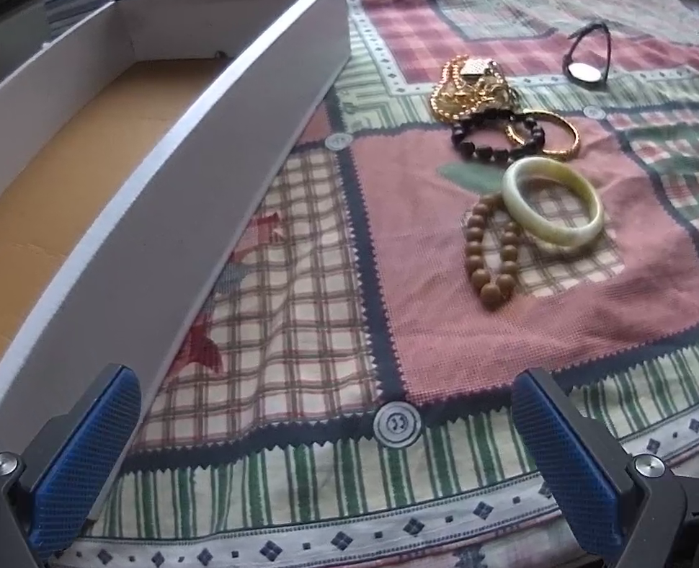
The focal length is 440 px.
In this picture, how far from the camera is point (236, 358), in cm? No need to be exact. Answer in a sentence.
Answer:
Point (236, 358) is at a depth of 24 cm.
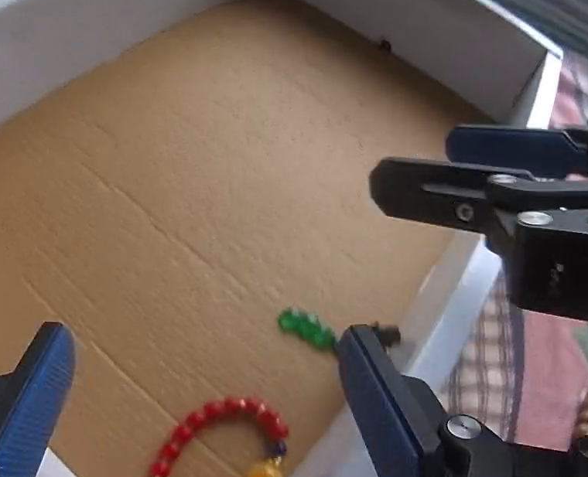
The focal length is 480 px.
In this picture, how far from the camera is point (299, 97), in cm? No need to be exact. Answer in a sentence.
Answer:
Point (299, 97) is at a depth of 37 cm.
